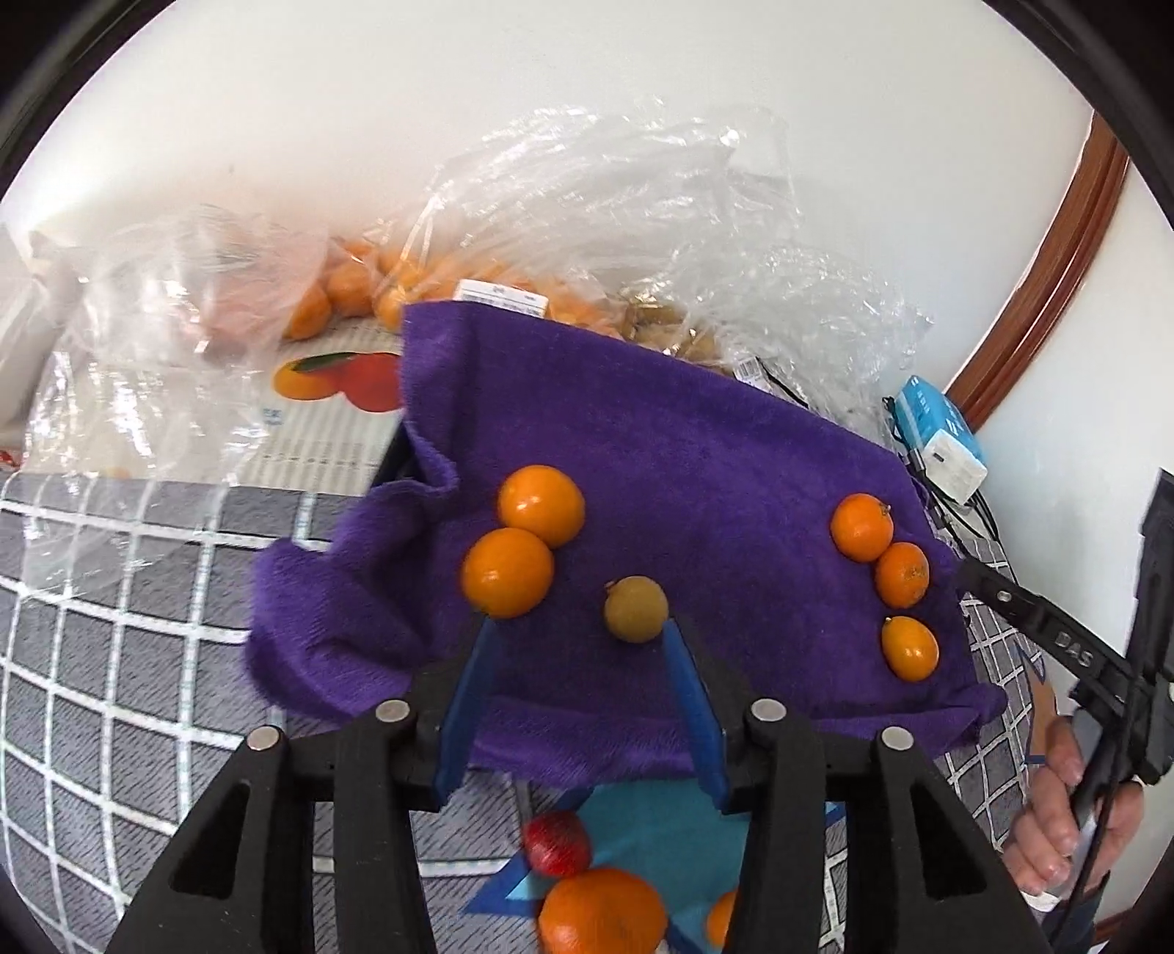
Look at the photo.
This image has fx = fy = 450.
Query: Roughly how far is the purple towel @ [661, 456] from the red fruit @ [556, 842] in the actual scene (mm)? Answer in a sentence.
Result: Measured in 3D, the distance from the purple towel to the red fruit @ [556, 842] is 196 millimetres.
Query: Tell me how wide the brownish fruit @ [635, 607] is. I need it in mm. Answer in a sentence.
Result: To grasp the brownish fruit @ [635, 607], the gripper must open about 25 millimetres.
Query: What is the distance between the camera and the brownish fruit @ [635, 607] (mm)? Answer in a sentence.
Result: The z-distance from the camera to the brownish fruit @ [635, 607] is 163 millimetres.
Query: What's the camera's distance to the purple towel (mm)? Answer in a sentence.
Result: The purple towel has a depth from the camera of 246 millimetres.
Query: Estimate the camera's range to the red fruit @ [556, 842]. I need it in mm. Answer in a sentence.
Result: Along the camera's viewing axis, the red fruit @ [556, 842] is 110 millimetres out.
